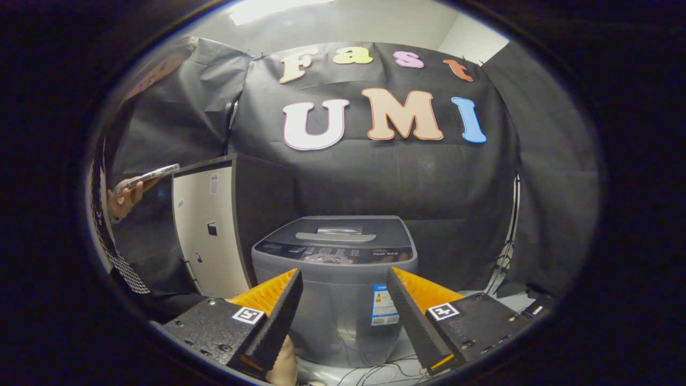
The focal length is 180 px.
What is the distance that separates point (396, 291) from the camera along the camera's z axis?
11.3 centimetres

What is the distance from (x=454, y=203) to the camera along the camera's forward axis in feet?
1.268

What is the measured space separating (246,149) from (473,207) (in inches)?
26.03

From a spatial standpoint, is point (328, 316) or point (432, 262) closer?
point (328, 316)

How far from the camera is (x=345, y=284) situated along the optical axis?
0.700ft

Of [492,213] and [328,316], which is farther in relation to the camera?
[492,213]

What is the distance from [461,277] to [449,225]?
0.699 ft

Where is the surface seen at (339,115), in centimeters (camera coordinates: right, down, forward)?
(-2.1, -25.4, 41.2)

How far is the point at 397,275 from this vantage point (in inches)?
5.07

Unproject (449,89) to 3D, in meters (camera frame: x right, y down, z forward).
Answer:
(0.316, -0.391, 0.365)

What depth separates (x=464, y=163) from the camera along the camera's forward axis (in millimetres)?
377

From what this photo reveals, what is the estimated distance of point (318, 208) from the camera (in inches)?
17.36

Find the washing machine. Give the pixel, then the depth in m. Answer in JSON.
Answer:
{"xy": [335, 289], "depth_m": 0.214}

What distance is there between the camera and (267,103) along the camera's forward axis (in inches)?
16.59

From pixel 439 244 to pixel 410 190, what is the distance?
0.606ft

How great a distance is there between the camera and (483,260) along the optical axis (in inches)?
15.67

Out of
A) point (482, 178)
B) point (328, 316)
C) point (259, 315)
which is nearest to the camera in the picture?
point (259, 315)
